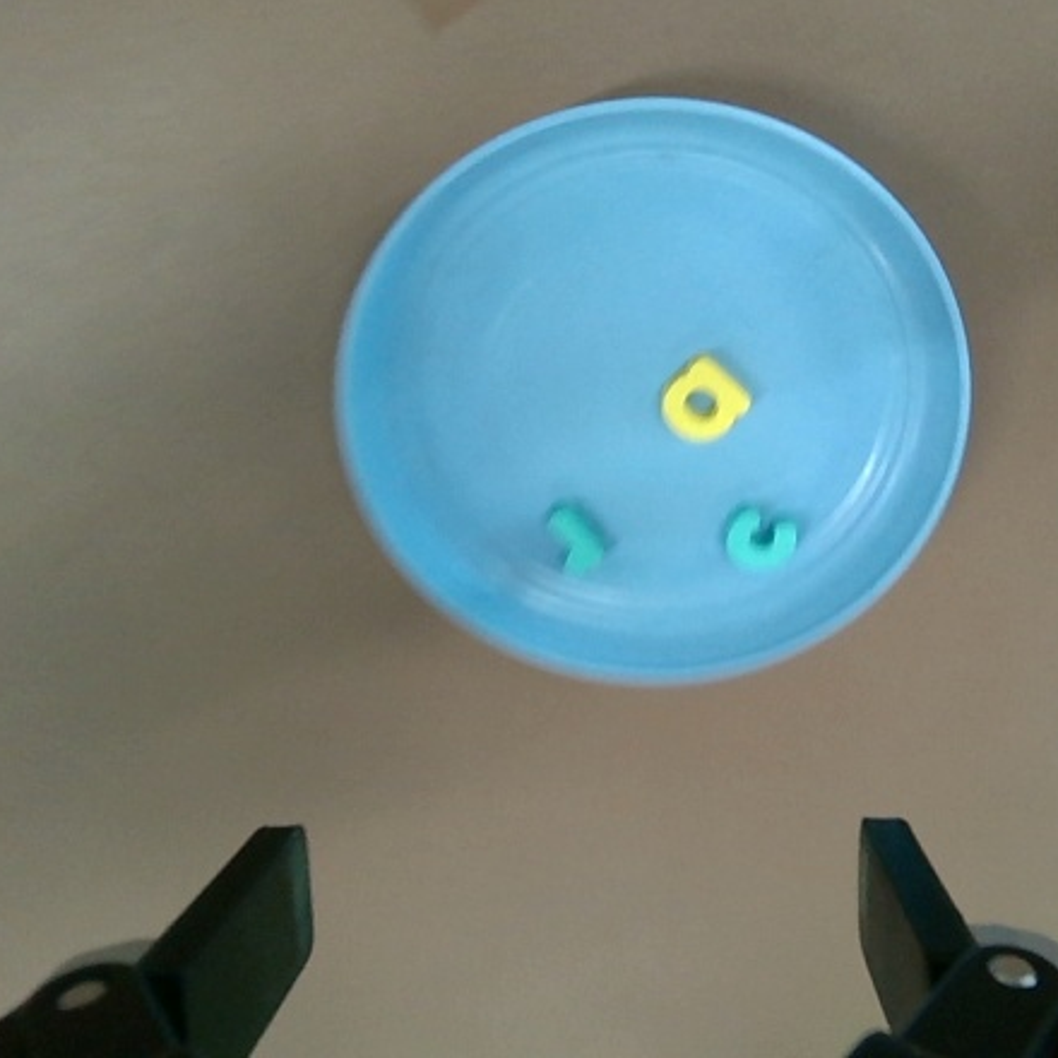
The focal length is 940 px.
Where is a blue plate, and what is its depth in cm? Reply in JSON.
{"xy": [655, 354], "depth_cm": 30.2}
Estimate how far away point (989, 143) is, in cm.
27.6
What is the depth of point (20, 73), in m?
0.265
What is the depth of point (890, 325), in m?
0.293
